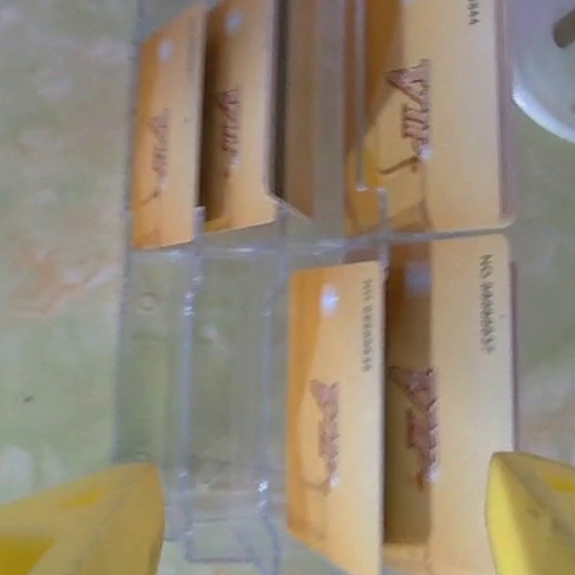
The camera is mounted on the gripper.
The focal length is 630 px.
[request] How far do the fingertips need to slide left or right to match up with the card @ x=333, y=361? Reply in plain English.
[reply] To be in line with the card @ x=333, y=361, the fingertips should slide 0.5 cm right.
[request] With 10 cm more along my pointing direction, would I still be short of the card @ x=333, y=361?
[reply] No
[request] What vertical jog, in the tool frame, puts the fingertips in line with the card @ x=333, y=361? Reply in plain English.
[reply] In the tool frame, the vertical correction needed to align with the card @ x=333, y=361 is 3.8 cm down.
